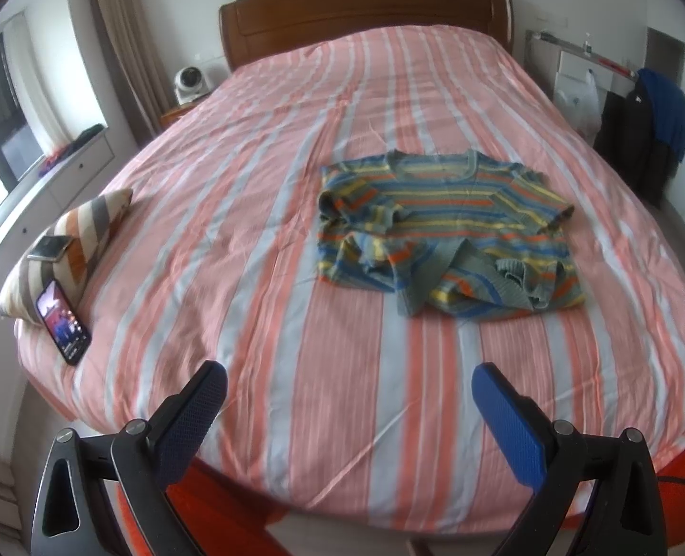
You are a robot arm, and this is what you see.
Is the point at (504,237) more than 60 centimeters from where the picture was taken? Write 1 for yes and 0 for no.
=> 0
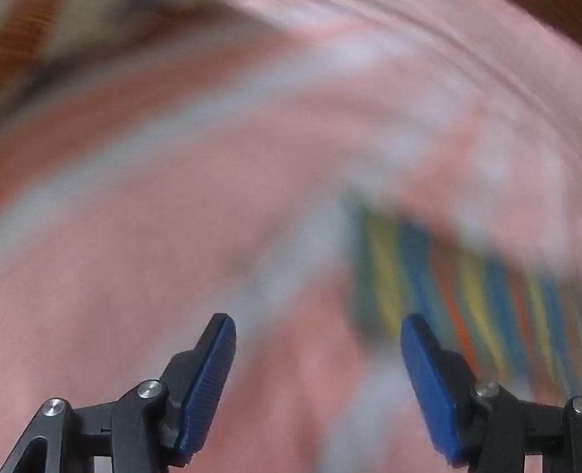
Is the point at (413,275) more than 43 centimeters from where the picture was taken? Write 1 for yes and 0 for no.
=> 0
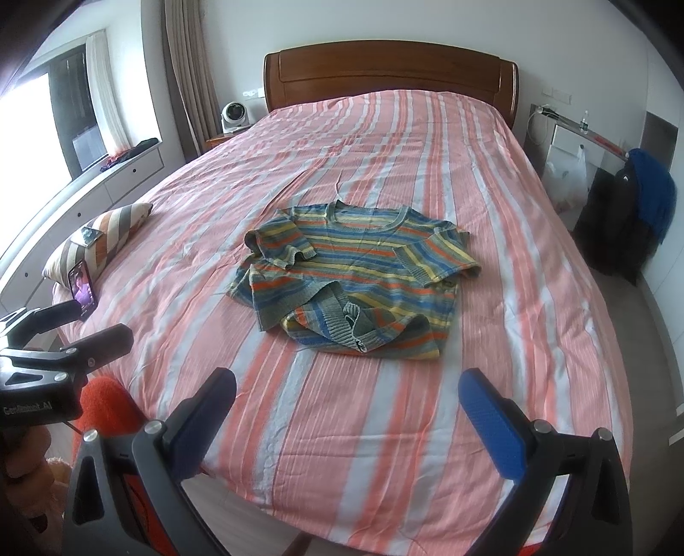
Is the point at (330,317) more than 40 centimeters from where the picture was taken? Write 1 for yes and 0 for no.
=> 0
